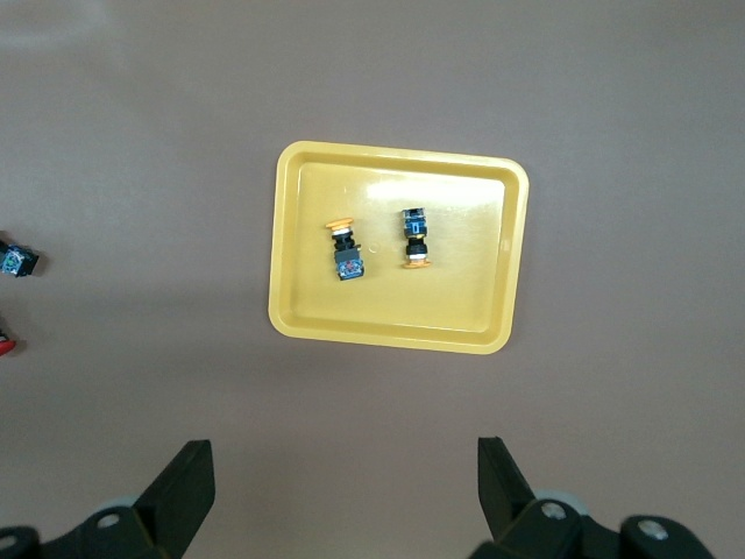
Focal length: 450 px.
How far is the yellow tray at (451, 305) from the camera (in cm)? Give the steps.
True size ~ 32.9 cm
Edges: (273, 236), (518, 258)
Size in pixels = sqrt((518 - 273)**2 + (258 - 236)**2) = 246 px
Depth = focal length * true size / size in pixels = 450 * 32.9 / 246 = 60.2 cm
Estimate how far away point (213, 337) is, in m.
0.65
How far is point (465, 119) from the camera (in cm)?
60.7
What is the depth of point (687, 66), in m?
0.59
